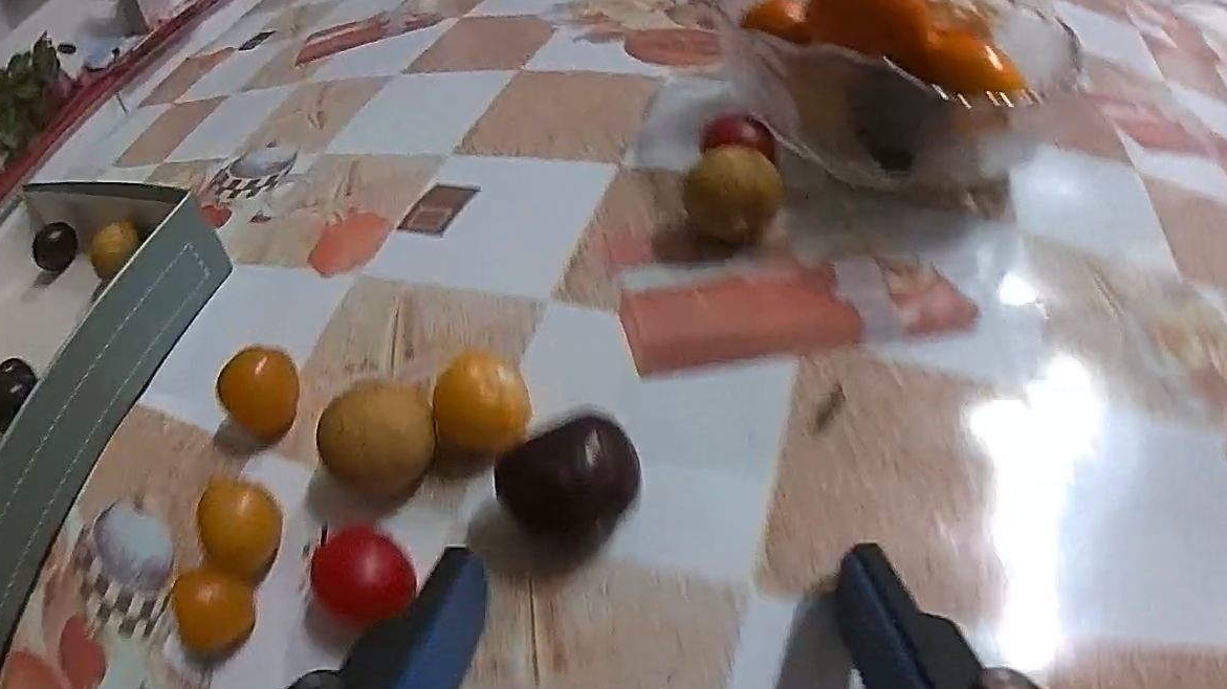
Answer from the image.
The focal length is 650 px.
From the yellowish fruit near <374, 434> to the brown fruit near <736, 193> it is 4.2 inches.
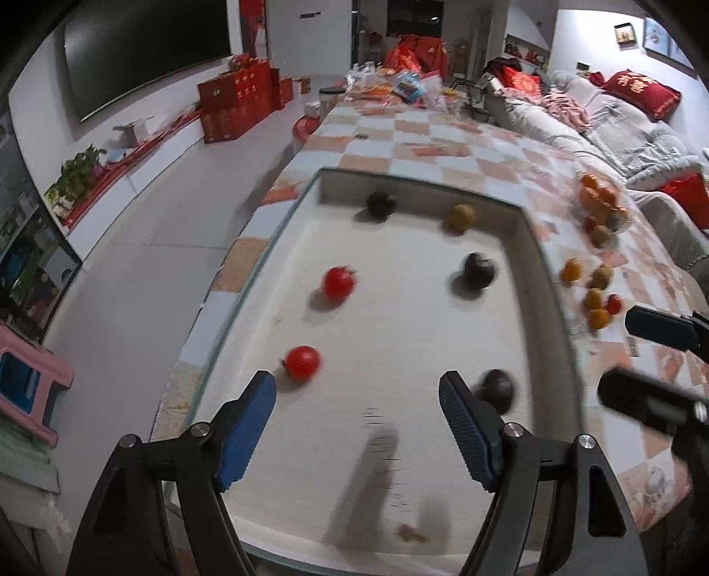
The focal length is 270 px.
From the red cherry tomato near <301, 363> to the small red tomato near <338, 282> it is 2.3 inches.
